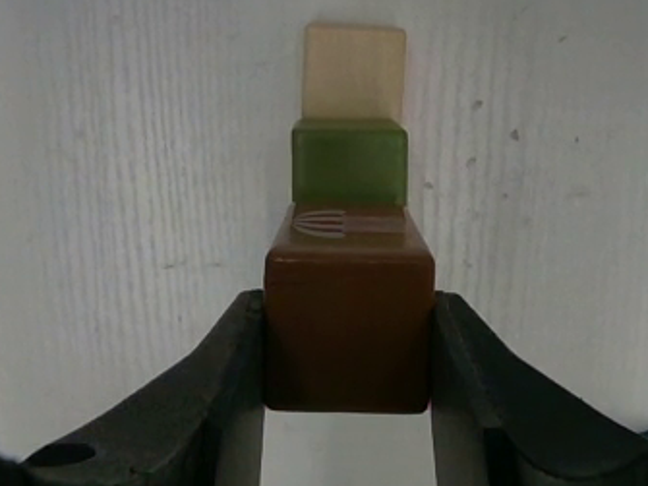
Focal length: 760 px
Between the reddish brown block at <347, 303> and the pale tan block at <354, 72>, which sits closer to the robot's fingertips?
reddish brown block
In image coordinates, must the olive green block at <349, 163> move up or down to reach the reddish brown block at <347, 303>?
down
